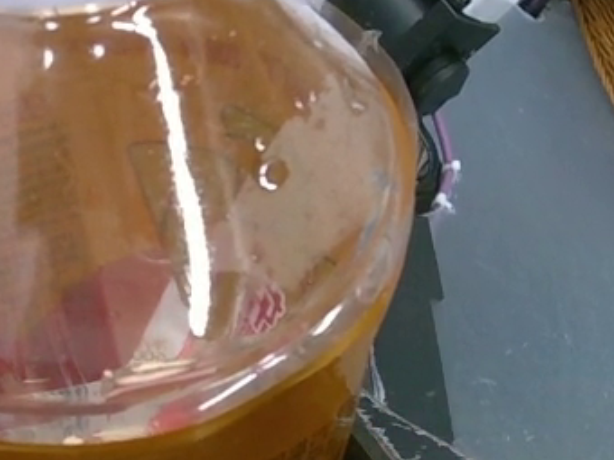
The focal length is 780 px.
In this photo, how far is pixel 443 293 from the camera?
0.534m

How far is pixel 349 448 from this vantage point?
0.341 ft

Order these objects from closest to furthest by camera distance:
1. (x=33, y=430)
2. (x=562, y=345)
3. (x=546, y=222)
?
(x=33, y=430) → (x=562, y=345) → (x=546, y=222)

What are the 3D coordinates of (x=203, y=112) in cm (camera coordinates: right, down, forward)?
(-0.9, -1.0, 6.8)

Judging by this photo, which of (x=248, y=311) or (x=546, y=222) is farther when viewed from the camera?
(x=546, y=222)

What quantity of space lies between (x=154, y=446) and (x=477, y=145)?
0.604 m

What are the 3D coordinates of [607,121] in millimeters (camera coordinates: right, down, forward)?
(266, -98, 768)

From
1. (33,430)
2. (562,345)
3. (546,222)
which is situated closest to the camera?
(33,430)

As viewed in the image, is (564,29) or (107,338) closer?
(107,338)

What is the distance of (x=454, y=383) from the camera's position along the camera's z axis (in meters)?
0.496

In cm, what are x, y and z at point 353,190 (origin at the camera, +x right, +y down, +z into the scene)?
(0.4, -0.4, 7.8)

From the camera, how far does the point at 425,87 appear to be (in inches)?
17.86

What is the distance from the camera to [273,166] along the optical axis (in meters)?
0.072

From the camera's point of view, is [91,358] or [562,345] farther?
[562,345]

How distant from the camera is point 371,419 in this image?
110 mm

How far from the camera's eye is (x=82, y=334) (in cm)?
6.2

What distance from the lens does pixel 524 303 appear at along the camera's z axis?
57.0cm

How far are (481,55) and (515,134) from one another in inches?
3.51

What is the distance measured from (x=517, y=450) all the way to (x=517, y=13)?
46.2 centimetres

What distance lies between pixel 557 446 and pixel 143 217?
0.496m

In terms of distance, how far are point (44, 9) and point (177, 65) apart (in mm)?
12

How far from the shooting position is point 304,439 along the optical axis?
0.261ft

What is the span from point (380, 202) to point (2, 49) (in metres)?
0.039
